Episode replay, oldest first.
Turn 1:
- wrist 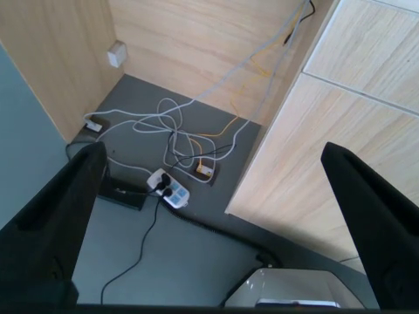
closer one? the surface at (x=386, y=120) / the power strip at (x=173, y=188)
the surface at (x=386, y=120)

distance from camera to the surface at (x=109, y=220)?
0.964 m

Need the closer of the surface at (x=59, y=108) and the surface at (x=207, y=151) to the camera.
the surface at (x=59, y=108)

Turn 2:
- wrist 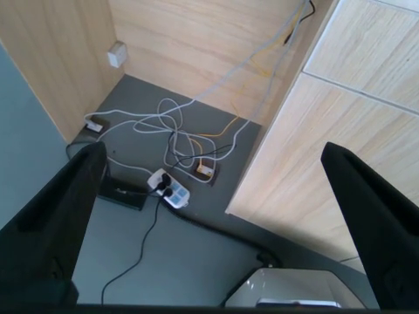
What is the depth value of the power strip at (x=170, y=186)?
1.015 m

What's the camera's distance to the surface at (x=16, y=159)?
1.021 m

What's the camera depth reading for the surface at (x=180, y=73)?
1.106 m

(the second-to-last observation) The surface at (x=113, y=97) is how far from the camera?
1.164 m

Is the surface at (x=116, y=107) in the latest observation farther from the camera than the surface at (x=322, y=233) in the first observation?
yes

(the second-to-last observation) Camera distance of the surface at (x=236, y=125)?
1.161 m

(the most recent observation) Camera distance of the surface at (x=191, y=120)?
1.152 m

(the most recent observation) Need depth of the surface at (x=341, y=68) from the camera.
0.401 m

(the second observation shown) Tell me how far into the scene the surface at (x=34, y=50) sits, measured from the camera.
0.771 m

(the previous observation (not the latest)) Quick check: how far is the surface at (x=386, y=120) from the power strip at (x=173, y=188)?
0.709 m

